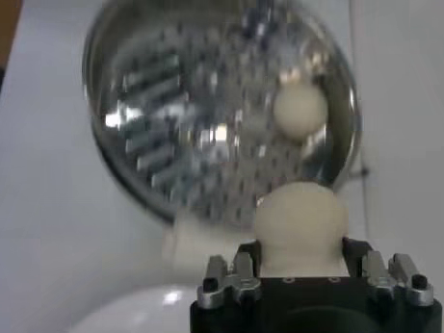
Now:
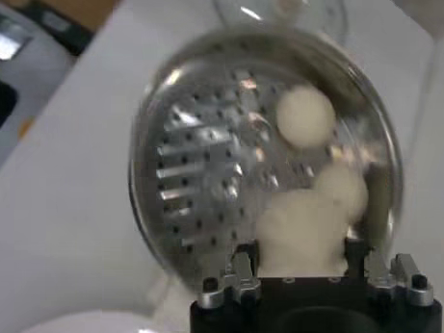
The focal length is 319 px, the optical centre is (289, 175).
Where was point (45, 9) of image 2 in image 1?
out of view
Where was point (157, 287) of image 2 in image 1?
[169, 244]
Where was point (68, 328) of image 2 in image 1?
[106, 320]
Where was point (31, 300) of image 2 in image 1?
[60, 311]
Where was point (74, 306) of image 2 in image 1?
[103, 302]
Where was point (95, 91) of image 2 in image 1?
[35, 104]
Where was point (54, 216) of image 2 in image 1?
[47, 231]
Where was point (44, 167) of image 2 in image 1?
[17, 191]
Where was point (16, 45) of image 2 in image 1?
out of view
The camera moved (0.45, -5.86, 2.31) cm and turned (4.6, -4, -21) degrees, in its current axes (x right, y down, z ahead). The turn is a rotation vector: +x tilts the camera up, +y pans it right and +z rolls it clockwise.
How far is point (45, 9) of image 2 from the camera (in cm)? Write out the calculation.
Match in image 1: out of view, so can't triangulate
Depth ~ 104.4 cm
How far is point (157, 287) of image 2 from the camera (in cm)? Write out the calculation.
Match in image 1: (169, 244)
Lens distortion: small
Without the rotation = (169, 244) rotated by (-4.6, 4, 21) degrees = (171, 225)
Disparity in y = 225 - 287 = -62 px
Pixels from centre = 225 - 175 = 50 px
Depth = (focal length * move down - pixels from centre * move ahead) / disparity = (319 * (-5.86) - 50 * 2.31) / (-62) = (-1869.34 - 115.5) / (-62) = -1984.84 / (-62) = 32.0 cm
